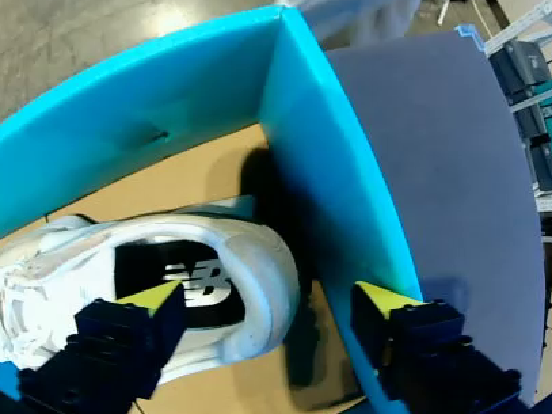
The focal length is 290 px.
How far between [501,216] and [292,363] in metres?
0.278

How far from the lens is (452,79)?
0.836 feet

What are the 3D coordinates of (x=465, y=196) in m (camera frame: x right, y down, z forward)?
(0.199, -0.007, 0.253)

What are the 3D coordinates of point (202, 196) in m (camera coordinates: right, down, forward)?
(-0.057, -0.008, 0.216)

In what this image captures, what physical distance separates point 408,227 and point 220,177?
0.173m

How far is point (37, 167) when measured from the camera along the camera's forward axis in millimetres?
113

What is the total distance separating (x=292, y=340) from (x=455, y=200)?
20.6 centimetres

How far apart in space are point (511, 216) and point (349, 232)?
0.958ft

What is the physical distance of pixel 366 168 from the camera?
0.091 metres

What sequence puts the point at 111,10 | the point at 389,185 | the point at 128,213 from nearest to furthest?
the point at 128,213
the point at 389,185
the point at 111,10

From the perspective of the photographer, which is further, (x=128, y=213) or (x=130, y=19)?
(x=130, y=19)

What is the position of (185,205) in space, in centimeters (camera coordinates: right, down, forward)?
(-7.0, 0.0, 21.4)

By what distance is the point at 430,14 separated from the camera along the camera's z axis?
1.128 metres

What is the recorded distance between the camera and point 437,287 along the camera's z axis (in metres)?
0.247

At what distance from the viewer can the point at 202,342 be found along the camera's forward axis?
0.470 feet

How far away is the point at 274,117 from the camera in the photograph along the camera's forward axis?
163mm

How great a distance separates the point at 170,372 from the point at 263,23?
0.557 ft

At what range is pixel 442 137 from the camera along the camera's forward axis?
250 mm

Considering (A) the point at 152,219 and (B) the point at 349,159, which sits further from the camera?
(A) the point at 152,219

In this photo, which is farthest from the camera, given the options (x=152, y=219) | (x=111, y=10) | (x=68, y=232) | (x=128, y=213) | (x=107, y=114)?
(x=111, y=10)

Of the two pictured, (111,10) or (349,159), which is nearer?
(349,159)

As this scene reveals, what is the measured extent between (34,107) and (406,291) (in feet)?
0.510

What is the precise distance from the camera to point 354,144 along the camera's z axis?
0.091 m
